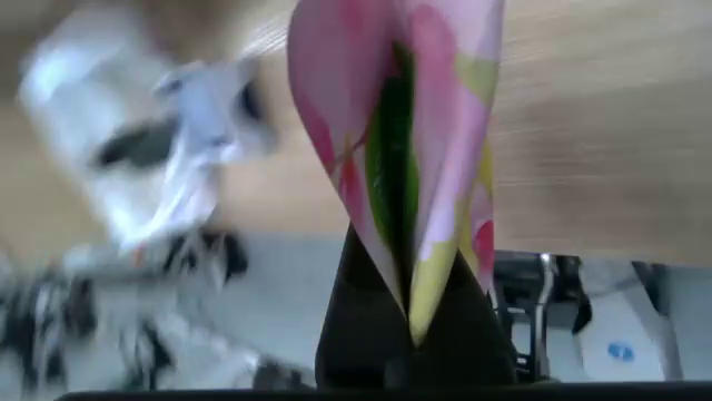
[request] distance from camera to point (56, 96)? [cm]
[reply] About 46.4cm from the camera.
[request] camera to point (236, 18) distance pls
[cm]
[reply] Around 39.4cm.
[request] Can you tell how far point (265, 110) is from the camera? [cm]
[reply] Close to 41.6cm.
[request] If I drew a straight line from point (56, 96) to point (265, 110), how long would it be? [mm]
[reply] My estimate is 287mm.
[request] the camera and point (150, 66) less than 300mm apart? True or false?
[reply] false
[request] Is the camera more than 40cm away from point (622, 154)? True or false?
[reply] false
